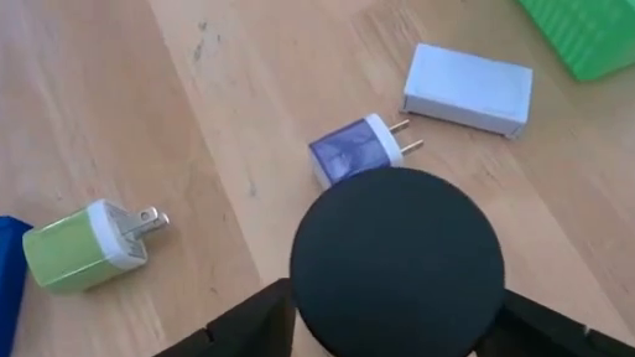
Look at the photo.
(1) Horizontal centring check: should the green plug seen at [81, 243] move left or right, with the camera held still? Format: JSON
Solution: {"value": "right"}
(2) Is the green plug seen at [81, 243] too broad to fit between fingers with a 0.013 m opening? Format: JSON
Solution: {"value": true}
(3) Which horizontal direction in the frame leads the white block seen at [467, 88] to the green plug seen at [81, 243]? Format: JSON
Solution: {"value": "left"}
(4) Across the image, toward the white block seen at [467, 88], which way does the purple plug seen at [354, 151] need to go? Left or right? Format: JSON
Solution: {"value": "right"}
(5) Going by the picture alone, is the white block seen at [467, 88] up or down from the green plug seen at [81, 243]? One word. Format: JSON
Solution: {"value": "up"}
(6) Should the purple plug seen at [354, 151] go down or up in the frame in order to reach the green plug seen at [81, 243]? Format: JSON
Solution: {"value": "down"}
